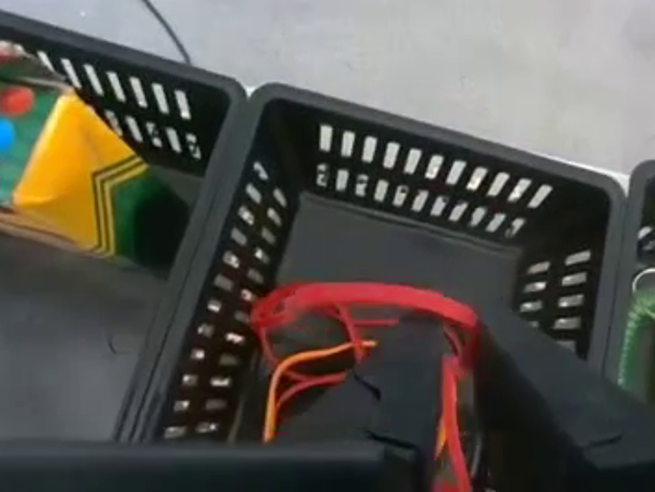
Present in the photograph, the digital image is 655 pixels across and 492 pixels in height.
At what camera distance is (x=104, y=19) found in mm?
1322

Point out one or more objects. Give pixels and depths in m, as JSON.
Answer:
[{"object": "crayon box", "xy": [6, 142], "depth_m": 0.121}]

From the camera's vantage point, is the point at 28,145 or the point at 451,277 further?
the point at 451,277

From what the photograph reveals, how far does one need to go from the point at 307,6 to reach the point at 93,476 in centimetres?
139.3

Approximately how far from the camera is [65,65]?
0.185 m

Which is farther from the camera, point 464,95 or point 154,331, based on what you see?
point 464,95

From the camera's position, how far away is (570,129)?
4.068 ft

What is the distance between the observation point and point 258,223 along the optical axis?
18.8 centimetres

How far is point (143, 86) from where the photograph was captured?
0.183 m

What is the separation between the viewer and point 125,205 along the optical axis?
0.171 m

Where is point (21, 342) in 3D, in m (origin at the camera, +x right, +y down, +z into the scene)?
(-0.099, 0.031, 0.211)

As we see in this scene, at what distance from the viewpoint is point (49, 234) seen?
17.4cm

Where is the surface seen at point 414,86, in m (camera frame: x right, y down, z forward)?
(0.189, -0.344, 1.269)

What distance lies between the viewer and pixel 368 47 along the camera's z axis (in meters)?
1.293

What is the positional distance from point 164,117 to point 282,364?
0.286ft

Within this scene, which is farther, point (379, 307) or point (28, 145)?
point (379, 307)

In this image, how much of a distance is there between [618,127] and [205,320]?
1.295m

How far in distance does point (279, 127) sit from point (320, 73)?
115.2 centimetres
